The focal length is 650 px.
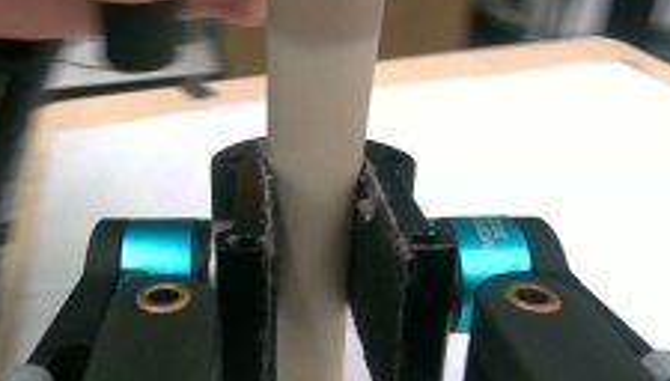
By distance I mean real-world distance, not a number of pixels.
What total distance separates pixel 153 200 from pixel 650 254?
29.2 centimetres

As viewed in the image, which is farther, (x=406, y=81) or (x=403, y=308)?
(x=406, y=81)

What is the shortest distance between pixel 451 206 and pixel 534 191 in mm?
57

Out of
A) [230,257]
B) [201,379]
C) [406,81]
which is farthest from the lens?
[406,81]

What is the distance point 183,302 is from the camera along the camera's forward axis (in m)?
0.067

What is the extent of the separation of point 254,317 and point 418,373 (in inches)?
0.87

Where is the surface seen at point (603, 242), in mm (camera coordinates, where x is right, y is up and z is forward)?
(148, -29, 389)

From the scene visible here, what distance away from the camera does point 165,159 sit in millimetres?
458

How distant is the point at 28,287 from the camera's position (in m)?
0.337

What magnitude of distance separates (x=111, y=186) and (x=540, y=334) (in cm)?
39.9

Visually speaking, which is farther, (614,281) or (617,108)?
(617,108)

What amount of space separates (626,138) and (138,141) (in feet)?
1.170

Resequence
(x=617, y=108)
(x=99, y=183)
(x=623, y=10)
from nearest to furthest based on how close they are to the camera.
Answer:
1. (x=99, y=183)
2. (x=617, y=108)
3. (x=623, y=10)

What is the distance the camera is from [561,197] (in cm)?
42.8

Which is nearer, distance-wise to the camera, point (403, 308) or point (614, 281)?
point (403, 308)

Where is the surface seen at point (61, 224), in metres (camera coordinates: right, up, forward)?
(-0.172, -0.022, 0.387)

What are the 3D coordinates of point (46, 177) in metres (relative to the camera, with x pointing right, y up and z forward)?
(-0.204, 0.009, 0.434)

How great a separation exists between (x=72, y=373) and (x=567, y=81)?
22.42 inches

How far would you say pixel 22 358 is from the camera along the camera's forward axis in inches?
11.63

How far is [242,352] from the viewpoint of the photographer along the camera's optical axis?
0.082 meters

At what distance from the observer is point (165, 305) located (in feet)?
0.223

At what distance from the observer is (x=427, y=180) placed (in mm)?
442

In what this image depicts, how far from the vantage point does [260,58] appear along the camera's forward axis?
71.80 inches
